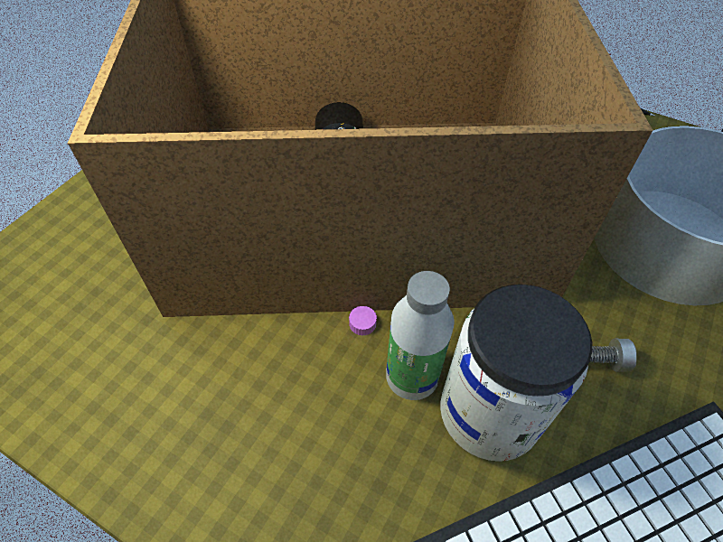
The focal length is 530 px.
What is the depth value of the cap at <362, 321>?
51.8 centimeters

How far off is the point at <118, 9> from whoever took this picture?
237.4 centimeters

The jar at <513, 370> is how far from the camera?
34.4 centimeters

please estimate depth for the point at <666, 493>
42.2 centimeters

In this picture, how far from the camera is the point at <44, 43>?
220.2 centimeters

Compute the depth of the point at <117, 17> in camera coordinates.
233.2 centimeters

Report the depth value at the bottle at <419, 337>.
39.9 centimeters

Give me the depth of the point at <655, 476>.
42.7 centimeters

